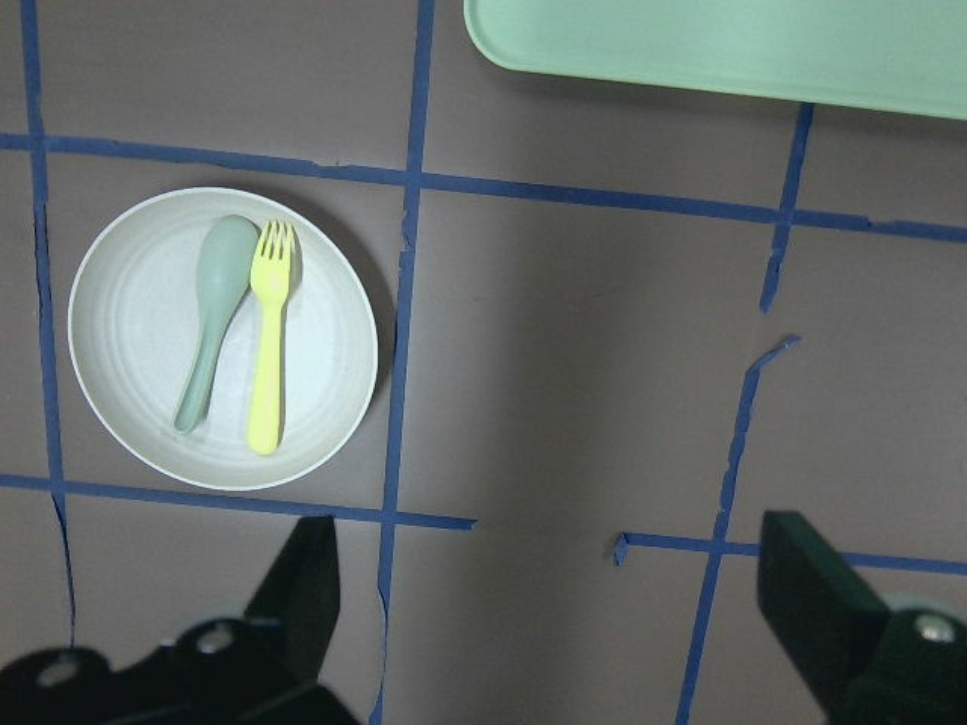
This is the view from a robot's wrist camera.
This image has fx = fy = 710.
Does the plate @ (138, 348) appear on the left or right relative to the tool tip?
left

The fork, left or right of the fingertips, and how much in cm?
left: 16.6

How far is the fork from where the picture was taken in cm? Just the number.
46.1

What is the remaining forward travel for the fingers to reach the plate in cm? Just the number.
31.3

